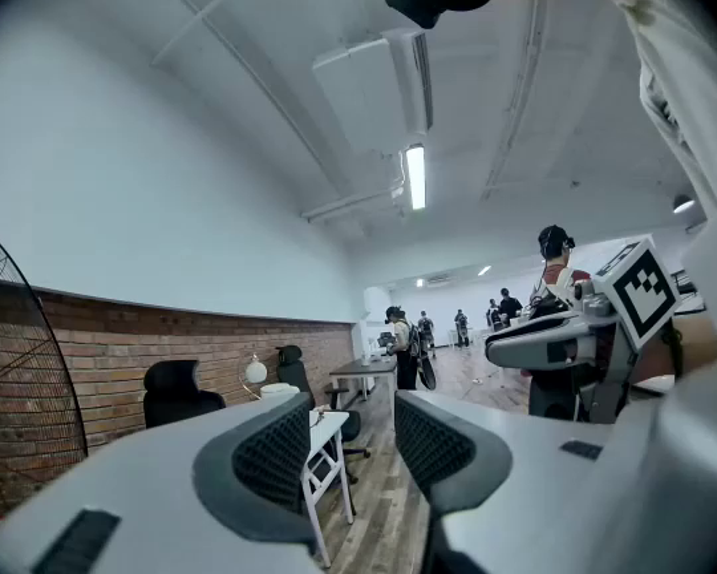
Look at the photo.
Operator: What is the depth value of the point at <517, 269>? Report lengths in meters.
Robot: 4.85
Operator: Estimate the distance from the camera to the point at <474, 133>. Report lengths in meters.
Robot: 2.01
Operator: How far is the point at <233, 176> located from the point at <296, 364>? Report lengths in meters.
Robot: 1.71
Operator: Which is closest to the camera between the point at <197, 283> and the point at <233, 176>?
Robot: point at <197, 283>
Operator: Say how far the point at <517, 269> is from the point at <474, 133>. Report lengths in meters.
Robot: 4.38
Operator: Compare the depth of the point at <292, 173> and the point at <483, 290>. Which is farther?
Robot: point at <483, 290>
Operator: Compute the norm of the vector from the point at <197, 283> to the point at <292, 173>. Report lengths in meters.
Robot: 1.83
Operator: Can you tell how far the point at <296, 364> is from the camera? Report lengths in meters.
Robot: 1.71
